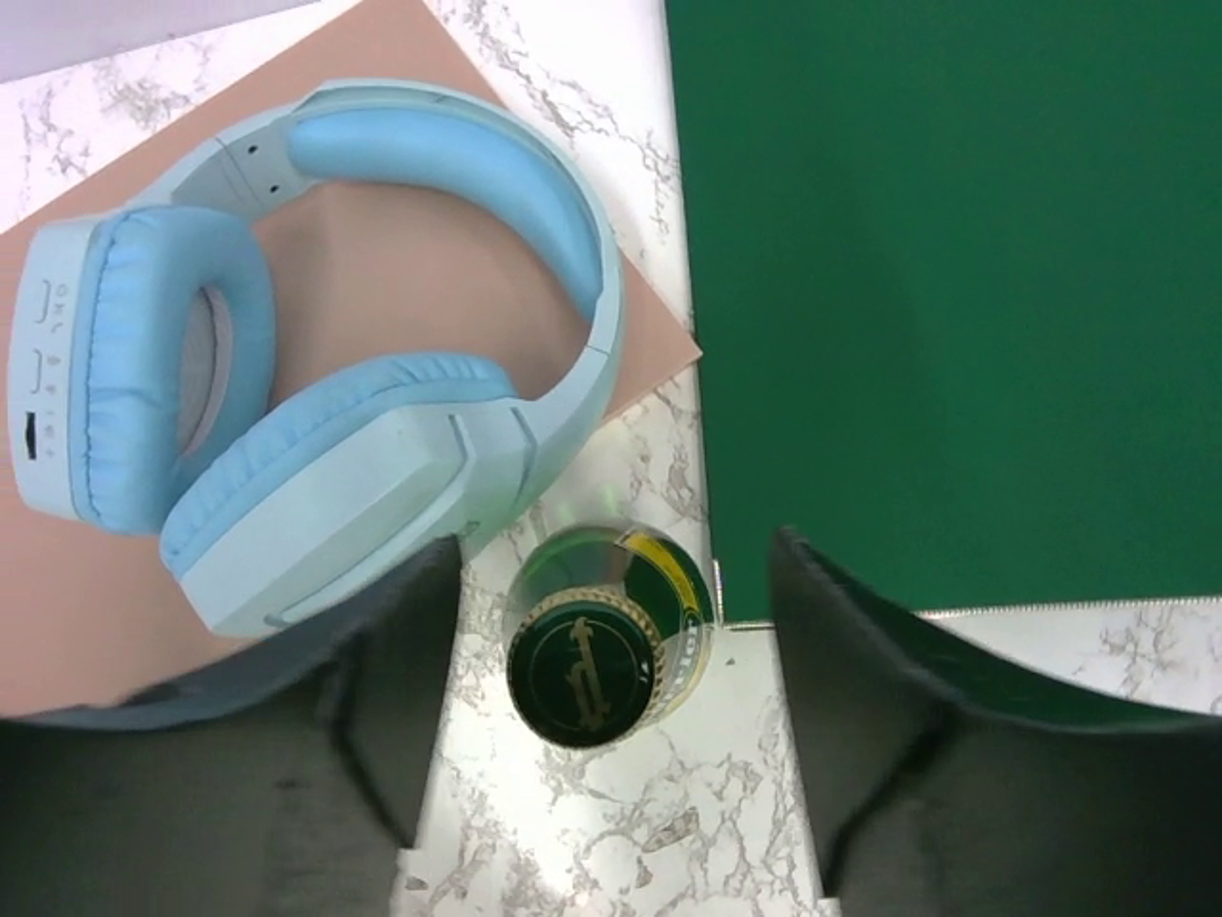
Input: What's farther from the viewpoint: the green binder or the green bottle cap?
Output: green binder
Input: camera to the gold-capped bottle distance pls
[centimeters] Roughly is fine.
Output: 13
Input: Does the width of the green bottle cap exceed 1 cm? (yes/no)
Output: yes
